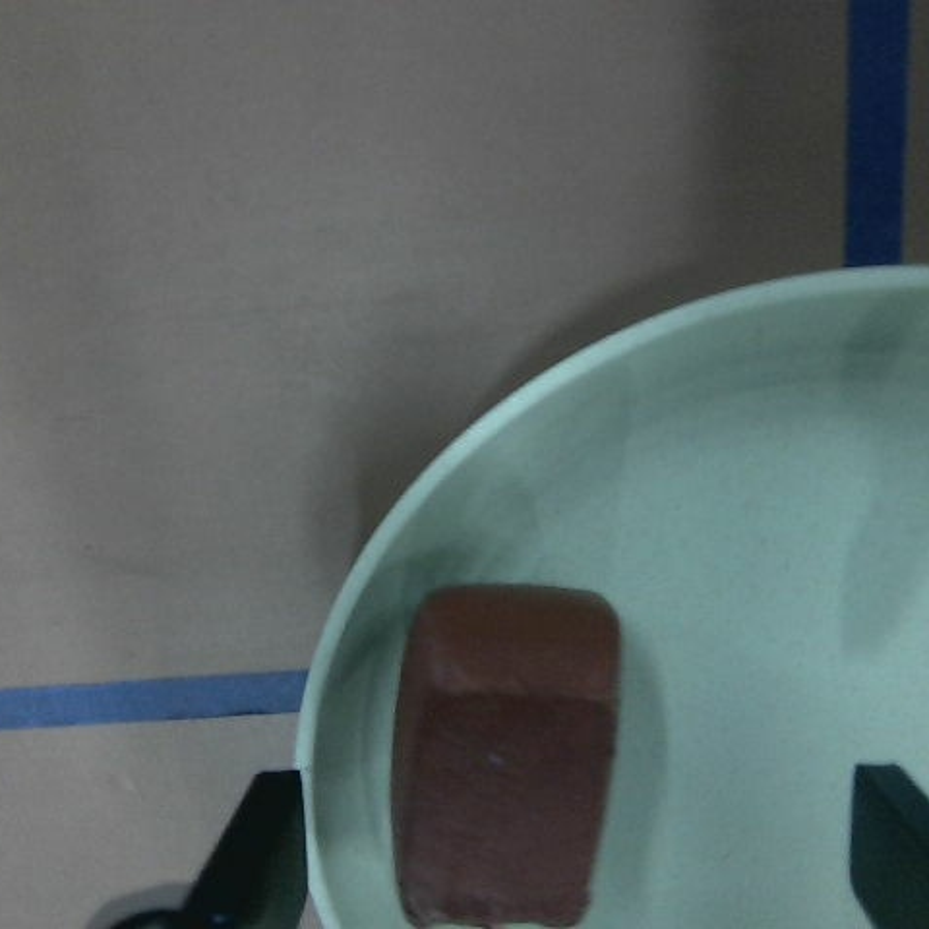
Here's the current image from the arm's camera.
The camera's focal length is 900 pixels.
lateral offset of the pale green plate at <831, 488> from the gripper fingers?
0.05 m to the right.
